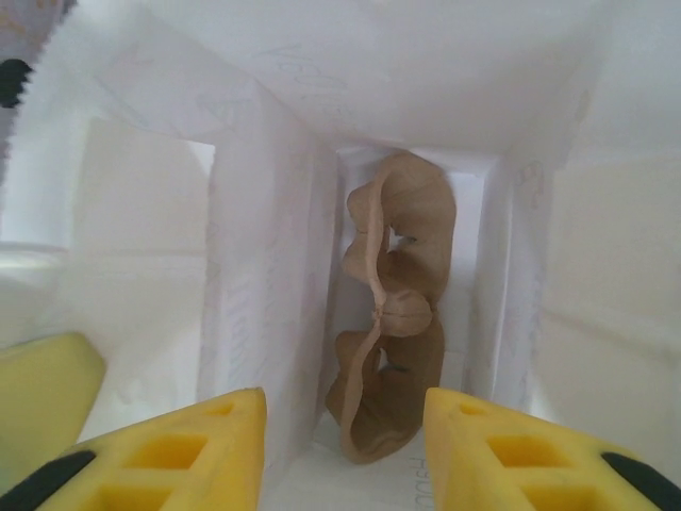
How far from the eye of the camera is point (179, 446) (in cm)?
7.1

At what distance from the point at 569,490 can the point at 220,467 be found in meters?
0.051

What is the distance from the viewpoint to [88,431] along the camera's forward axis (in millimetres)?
102

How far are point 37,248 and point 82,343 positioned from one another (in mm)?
27

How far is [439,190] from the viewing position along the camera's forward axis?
273 millimetres

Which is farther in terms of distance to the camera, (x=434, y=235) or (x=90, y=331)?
(x=434, y=235)

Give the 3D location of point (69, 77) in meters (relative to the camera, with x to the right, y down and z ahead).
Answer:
(-0.068, -0.043, 0.102)

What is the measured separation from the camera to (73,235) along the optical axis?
0.354ft

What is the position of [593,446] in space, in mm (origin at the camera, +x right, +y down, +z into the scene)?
(39, 31, 65)

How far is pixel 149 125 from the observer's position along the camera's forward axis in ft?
0.416

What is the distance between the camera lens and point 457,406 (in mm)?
80

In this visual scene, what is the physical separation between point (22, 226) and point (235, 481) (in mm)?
80

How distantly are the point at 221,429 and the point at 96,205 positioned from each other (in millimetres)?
76

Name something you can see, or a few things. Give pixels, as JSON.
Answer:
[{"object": "carrier", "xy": [395, 319]}]

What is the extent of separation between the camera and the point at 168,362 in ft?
0.425

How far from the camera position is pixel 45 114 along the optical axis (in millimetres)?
100

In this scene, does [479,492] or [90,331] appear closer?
[479,492]

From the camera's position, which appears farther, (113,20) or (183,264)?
(183,264)
